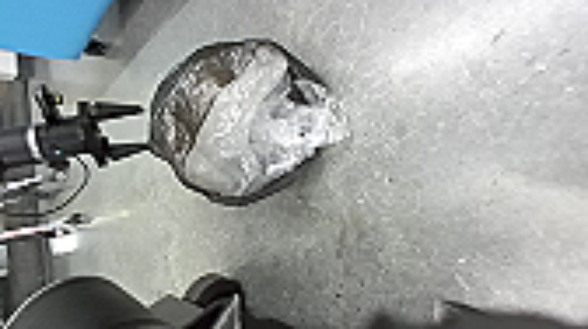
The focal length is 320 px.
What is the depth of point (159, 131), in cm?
49.2
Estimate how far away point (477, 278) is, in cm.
41.8
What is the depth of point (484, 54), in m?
0.41
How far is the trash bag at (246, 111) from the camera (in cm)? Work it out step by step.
Real size ≈ 26.2 cm
Edge pixels: (177, 168), (302, 67)
Size in pixels = √((302 - 177)² + (168 - 67)²) = 161 px
Distance from the camera = focal length × real size / size in pixels = 320 × 26.2 / 161 = 52.1 cm
